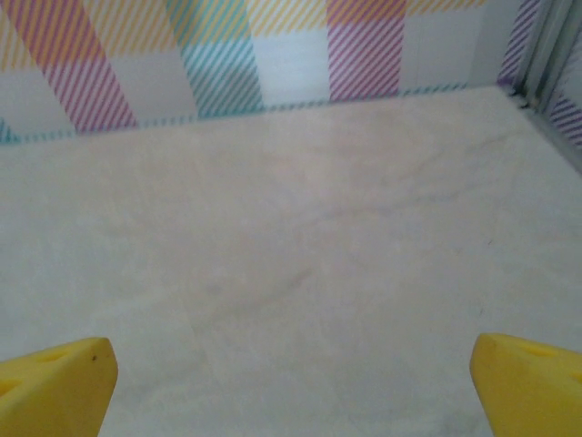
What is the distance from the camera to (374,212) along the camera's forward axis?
0.304 metres

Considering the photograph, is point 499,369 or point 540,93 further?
point 540,93

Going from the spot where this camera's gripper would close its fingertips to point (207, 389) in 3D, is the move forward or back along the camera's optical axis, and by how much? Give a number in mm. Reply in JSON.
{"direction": "forward", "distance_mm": 124}

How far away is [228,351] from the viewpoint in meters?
0.233

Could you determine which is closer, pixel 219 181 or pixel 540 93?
pixel 219 181

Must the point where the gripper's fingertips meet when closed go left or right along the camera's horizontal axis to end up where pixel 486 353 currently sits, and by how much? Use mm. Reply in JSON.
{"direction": "right", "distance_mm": 47}

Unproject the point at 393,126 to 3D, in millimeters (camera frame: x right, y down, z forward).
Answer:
(117, -103, 393)

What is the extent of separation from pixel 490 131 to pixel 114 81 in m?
0.440

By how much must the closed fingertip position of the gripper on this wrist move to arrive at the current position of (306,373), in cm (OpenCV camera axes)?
(1.1, 5.9, 12.4)

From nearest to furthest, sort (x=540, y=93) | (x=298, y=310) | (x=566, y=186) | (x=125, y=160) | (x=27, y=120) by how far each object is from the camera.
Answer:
1. (x=298, y=310)
2. (x=566, y=186)
3. (x=125, y=160)
4. (x=540, y=93)
5. (x=27, y=120)

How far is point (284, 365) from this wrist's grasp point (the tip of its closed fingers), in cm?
14.1

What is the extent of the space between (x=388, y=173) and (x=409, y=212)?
0.054m

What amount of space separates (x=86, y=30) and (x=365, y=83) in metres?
0.333

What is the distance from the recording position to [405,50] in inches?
16.81

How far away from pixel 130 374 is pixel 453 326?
8.28 inches

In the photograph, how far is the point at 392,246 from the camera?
0.278m

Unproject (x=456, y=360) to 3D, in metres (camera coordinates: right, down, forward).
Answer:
(0.102, 0.084, 0.212)

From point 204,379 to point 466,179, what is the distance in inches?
10.68

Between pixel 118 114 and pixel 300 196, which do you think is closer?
pixel 300 196

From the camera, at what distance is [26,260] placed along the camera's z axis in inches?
12.30

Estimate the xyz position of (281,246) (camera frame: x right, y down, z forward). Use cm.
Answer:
(-0.4, 2.1, 29.1)

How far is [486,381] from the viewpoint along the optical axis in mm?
86

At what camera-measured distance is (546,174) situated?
314 millimetres

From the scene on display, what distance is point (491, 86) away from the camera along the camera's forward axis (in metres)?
0.456

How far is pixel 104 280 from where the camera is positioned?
0.286 meters

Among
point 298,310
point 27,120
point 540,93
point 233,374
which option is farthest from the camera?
point 27,120

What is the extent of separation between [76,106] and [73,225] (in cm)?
21.1
